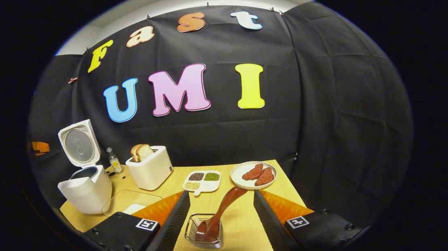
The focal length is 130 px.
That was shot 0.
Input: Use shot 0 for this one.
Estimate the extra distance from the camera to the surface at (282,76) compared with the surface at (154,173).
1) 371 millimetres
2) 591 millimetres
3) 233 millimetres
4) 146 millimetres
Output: 3) 233 millimetres
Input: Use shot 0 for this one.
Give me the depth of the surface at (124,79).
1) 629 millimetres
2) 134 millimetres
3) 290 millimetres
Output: 1) 629 millimetres
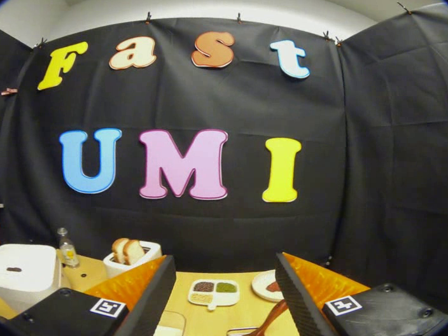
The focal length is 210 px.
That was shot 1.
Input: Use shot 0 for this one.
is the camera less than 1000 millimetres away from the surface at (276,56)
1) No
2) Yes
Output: 2) Yes
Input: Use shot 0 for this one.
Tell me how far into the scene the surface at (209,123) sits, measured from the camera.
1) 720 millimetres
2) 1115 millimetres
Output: 1) 720 millimetres
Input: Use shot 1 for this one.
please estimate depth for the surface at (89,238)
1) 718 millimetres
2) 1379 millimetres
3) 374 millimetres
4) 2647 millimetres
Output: 1) 718 millimetres
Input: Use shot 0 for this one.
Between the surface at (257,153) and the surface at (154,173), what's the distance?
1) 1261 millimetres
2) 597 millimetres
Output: 2) 597 millimetres
